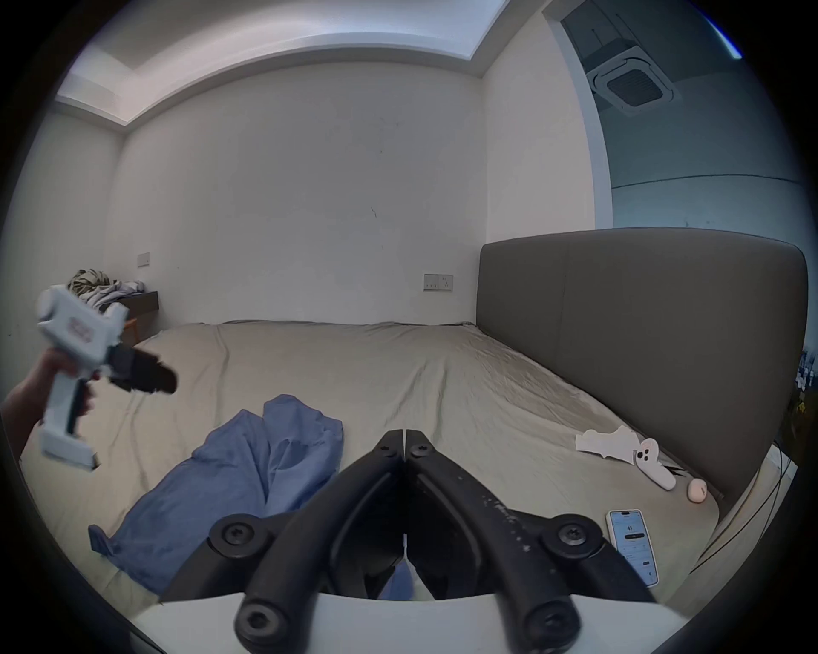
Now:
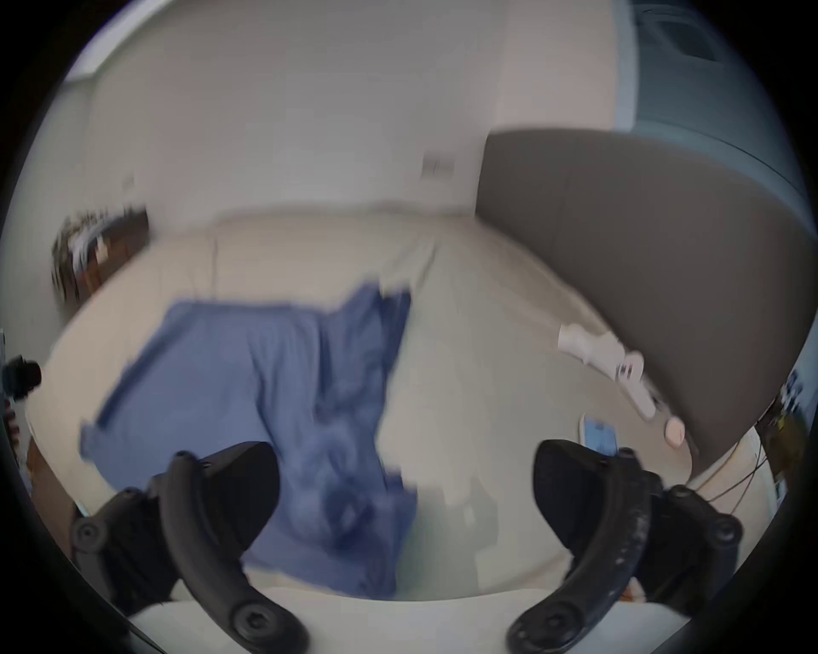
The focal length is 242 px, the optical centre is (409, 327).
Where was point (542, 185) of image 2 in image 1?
[538, 293]
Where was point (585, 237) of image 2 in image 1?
[585, 338]
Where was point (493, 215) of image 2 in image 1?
[494, 327]
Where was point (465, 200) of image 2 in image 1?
[466, 315]
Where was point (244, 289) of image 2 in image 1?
[259, 410]
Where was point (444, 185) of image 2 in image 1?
[445, 301]
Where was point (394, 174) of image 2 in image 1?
[397, 292]
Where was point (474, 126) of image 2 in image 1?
[468, 240]
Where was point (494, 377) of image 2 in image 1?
[521, 496]
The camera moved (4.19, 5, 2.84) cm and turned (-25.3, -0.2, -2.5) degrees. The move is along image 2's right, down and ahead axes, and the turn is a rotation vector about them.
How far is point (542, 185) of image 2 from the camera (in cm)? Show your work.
Same point in image 1: (538, 293)
Lens distortion: too large to triangulate
Estimated depth ≈ 70.8 cm
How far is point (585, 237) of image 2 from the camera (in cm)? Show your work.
Same point in image 1: (585, 338)
Lens distortion: too large to triangulate
Estimated depth ≈ 55.2 cm
